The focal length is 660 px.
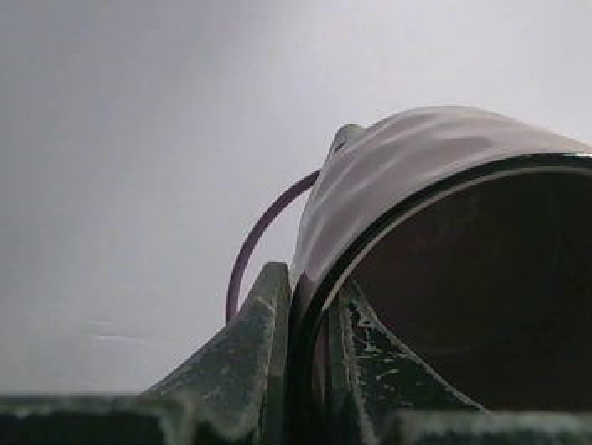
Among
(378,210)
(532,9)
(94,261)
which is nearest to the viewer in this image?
(378,210)

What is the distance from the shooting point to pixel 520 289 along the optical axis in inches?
7.59

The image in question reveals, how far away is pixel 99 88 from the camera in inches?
26.97

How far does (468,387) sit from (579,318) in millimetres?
36

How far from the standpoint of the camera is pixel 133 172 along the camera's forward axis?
68.0cm

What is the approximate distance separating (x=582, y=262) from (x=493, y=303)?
0.099 ft

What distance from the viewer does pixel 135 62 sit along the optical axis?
69.1 centimetres

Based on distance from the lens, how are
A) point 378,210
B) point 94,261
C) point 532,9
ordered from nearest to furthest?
point 378,210 < point 94,261 < point 532,9

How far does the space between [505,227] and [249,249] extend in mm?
505

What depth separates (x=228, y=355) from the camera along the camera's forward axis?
0.092m

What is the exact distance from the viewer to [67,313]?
0.662m

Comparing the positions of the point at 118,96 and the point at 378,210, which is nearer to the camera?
the point at 378,210

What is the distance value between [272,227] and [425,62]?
25.2 centimetres

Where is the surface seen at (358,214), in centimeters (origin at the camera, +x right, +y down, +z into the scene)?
(1.2, -0.2, 12.2)

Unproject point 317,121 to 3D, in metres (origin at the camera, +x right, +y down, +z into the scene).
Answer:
(0.024, -0.109, 0.706)

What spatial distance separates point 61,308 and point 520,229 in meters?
0.566

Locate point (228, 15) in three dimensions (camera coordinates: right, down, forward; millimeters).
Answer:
(-72, -222, 704)

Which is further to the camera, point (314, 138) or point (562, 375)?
point (314, 138)

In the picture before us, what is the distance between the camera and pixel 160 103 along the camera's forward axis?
0.689 metres

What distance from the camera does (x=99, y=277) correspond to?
66.7 centimetres

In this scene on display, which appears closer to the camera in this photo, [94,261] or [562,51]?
[94,261]

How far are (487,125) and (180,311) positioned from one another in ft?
1.871

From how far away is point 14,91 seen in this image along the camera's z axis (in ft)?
2.224
